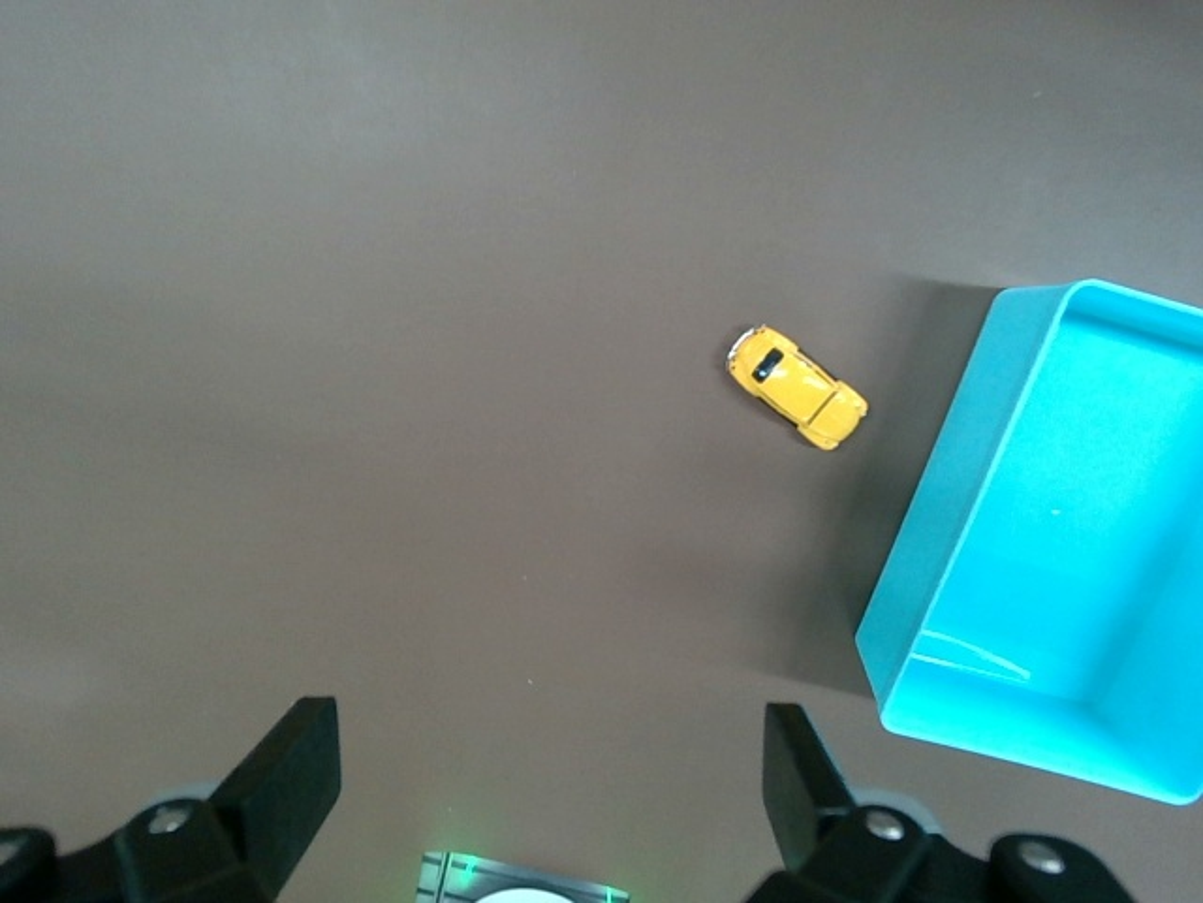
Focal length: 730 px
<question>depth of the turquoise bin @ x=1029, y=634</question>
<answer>About 58.5 cm.</answer>
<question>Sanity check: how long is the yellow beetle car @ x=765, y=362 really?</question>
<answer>About 10.5 cm.</answer>
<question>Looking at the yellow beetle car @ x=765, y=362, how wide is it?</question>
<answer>About 4.3 cm.</answer>
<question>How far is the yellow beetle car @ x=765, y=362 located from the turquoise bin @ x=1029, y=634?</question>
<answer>About 32.2 cm.</answer>
